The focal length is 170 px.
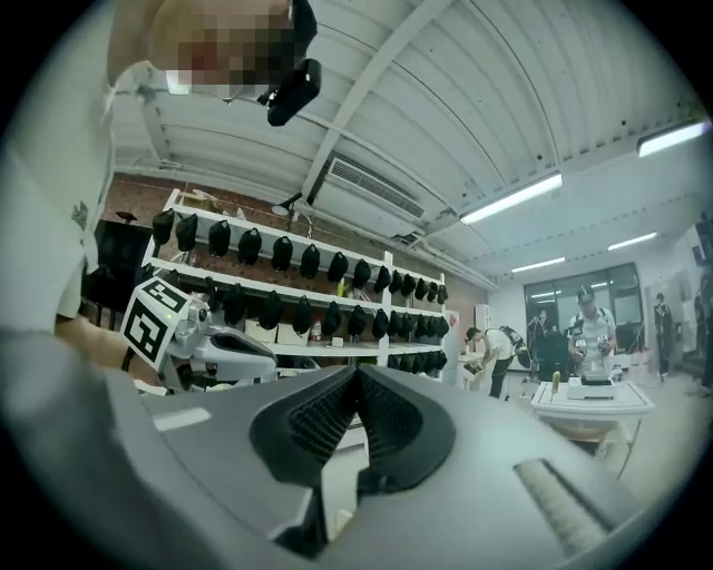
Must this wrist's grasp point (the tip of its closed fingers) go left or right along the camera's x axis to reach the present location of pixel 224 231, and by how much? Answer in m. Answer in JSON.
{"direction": "left", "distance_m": 0.894}

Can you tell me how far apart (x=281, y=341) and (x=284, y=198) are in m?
1.551

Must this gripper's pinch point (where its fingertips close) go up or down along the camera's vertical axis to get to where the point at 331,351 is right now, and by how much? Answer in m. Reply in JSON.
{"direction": "down", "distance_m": 0.477}

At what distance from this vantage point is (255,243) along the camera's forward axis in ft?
3.302

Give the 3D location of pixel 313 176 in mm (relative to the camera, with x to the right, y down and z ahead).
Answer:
(-504, -1125, 1557)

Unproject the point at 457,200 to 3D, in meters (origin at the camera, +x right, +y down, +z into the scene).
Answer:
(1.273, -1.089, 1.915)

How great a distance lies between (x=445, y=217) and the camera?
2.222 meters

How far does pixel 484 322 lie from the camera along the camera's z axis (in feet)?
11.397

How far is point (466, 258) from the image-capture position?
11.568 feet

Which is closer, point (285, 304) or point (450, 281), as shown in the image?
point (285, 304)

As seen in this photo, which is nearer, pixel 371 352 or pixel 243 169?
pixel 371 352

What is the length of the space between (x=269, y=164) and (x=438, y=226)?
7.925 ft

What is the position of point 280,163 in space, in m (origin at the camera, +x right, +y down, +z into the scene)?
(-0.920, -1.360, 1.548)

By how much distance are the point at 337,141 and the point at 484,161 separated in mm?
1515

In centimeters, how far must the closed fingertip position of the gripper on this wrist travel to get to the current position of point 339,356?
196.5

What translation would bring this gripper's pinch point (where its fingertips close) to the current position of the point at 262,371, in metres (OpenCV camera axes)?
(-0.116, 0.057, 0.069)

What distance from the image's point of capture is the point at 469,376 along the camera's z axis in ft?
7.239

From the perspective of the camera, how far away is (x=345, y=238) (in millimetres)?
2213

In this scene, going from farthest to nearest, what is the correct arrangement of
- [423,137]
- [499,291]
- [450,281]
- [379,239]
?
[499,291], [450,281], [379,239], [423,137]

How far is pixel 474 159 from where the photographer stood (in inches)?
50.62

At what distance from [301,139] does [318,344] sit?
1.920 meters

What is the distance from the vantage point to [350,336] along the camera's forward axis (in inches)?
75.46

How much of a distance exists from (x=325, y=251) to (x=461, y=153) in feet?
5.396

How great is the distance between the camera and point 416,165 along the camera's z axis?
1.527 m

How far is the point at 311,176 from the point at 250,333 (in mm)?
1597

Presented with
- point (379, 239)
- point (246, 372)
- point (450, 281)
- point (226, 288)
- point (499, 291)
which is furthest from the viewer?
point (499, 291)
